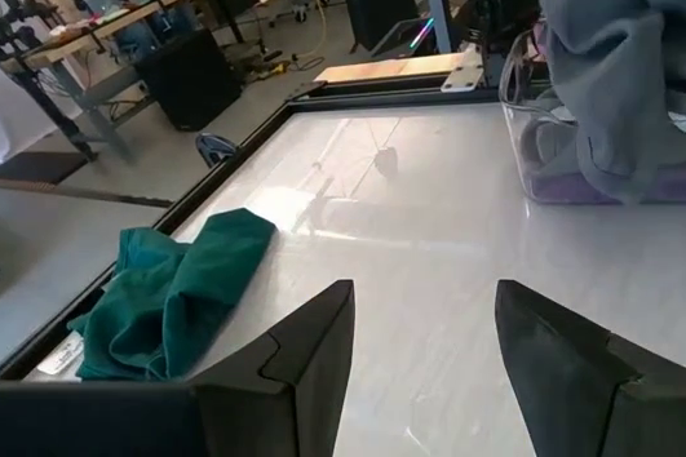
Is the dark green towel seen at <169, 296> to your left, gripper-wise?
Yep
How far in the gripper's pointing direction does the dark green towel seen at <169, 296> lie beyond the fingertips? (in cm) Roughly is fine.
21 centimetres
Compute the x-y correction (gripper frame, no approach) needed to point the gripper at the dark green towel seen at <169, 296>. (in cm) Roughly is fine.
Left: 20 centimetres, down: 12 centimetres
